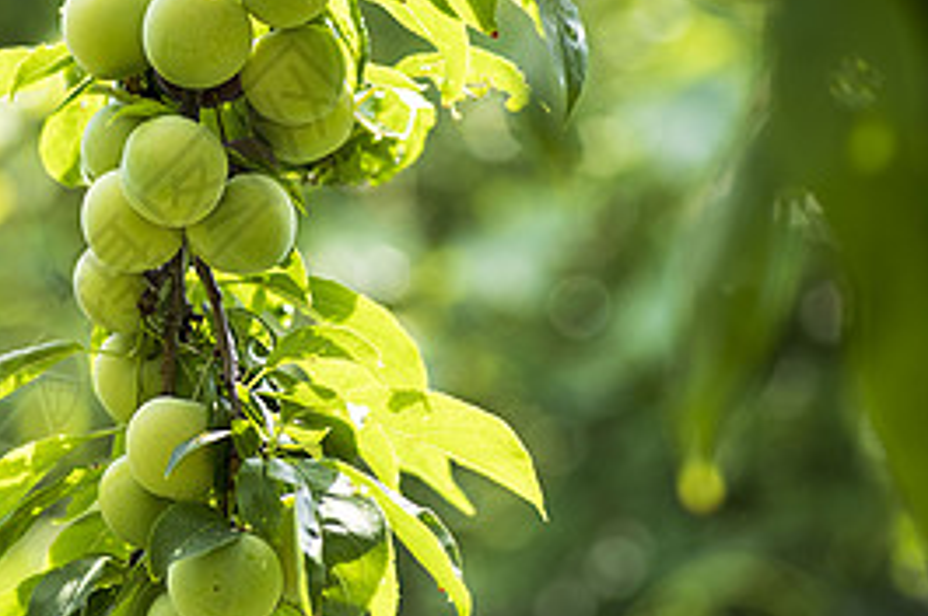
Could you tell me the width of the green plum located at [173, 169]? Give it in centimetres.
3.1 centimeters
